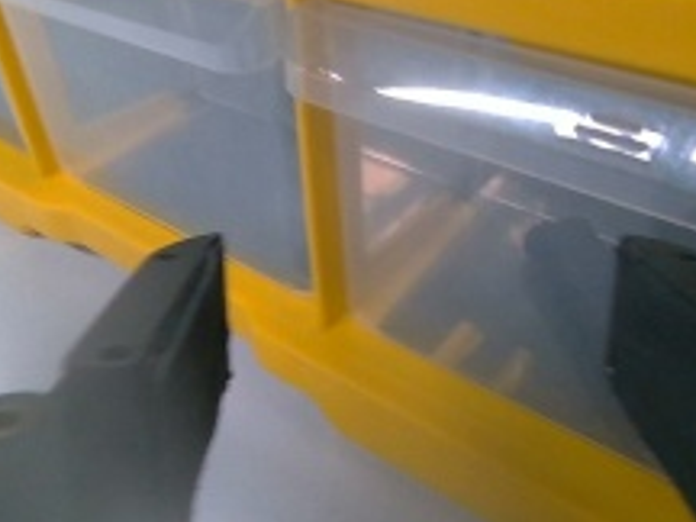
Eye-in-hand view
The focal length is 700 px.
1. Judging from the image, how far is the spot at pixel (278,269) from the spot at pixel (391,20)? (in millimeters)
Approx. 84 mm.
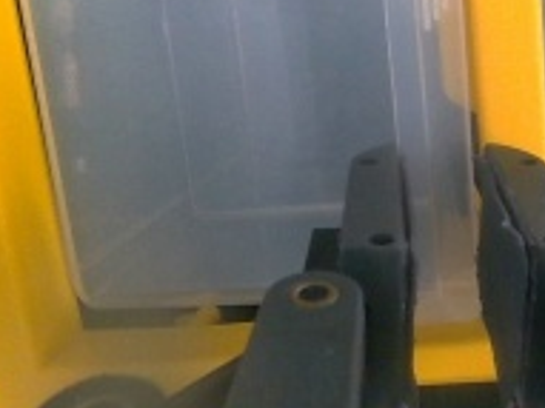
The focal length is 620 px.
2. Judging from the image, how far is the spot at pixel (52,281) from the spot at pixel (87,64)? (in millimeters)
Approx. 34 mm.
